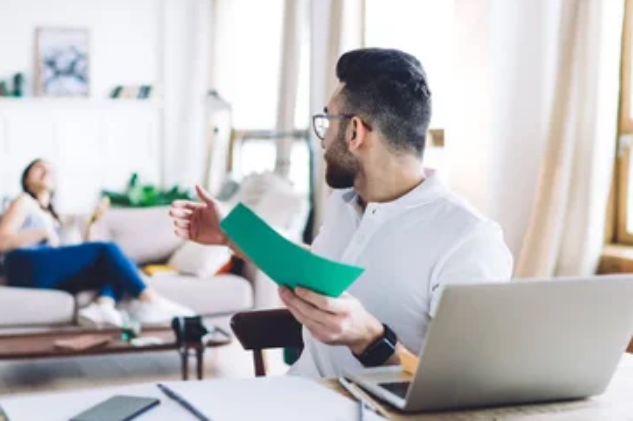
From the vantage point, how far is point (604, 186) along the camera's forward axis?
4.53 m

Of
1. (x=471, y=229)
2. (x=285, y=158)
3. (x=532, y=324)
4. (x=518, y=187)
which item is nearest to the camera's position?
(x=532, y=324)

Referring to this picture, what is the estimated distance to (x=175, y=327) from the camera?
3941 millimetres

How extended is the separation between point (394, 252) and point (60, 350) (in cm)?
231

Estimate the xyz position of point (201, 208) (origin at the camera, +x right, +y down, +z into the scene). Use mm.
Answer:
(-250, -4, 2009)

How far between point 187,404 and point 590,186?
358 centimetres

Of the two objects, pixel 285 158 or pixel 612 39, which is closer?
pixel 612 39

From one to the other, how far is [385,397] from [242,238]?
1.04 feet

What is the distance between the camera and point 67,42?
346 inches

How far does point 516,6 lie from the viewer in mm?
4963

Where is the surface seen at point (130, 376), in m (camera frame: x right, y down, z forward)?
(-0.91, 0.81, 4.45)

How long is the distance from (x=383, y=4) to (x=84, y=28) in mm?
3541

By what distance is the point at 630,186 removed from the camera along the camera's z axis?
4.66 meters

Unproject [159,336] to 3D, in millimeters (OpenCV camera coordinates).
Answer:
(-706, 568, 4122)

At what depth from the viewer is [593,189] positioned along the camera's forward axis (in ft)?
14.8

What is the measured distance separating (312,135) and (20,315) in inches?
129

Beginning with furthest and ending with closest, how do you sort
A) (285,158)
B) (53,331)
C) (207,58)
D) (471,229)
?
(207,58) → (285,158) → (53,331) → (471,229)

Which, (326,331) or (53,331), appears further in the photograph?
(53,331)

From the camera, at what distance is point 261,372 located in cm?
202

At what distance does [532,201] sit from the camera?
5059 millimetres

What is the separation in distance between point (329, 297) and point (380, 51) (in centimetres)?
78

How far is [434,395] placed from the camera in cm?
131

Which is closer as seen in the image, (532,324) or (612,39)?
(532,324)
